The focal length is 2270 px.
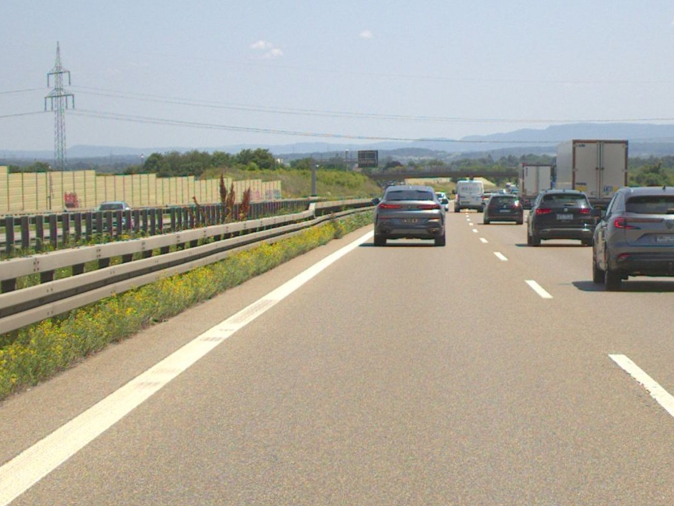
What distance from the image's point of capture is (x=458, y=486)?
1153cm

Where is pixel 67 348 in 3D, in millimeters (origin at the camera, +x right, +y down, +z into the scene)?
(-2183, 760, 18474)

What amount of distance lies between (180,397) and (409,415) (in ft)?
6.66

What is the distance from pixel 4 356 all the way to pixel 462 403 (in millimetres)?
3337

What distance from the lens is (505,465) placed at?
40.7 feet

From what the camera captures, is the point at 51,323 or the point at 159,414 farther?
the point at 51,323

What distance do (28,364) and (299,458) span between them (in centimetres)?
505

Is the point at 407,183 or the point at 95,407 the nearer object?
the point at 95,407

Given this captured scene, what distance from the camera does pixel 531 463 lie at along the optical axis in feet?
41.0

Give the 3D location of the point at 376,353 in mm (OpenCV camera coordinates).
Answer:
(352, 898, 20490)

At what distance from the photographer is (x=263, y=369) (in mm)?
18570

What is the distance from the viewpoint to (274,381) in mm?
17705

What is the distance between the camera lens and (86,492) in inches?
444

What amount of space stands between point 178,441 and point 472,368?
573cm

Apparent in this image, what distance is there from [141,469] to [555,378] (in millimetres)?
6375

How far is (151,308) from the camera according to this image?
22963 millimetres

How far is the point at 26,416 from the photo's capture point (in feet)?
48.9

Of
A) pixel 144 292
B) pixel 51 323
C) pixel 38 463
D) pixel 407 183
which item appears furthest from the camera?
pixel 407 183

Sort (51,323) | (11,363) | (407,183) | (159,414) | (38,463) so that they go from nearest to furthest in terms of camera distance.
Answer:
(38,463), (159,414), (11,363), (51,323), (407,183)

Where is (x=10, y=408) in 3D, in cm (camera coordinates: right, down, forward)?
(-221, 105, 1550)

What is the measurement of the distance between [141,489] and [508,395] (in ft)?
18.1

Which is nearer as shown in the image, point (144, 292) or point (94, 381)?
point (94, 381)

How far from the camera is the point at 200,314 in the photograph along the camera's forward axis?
26182mm
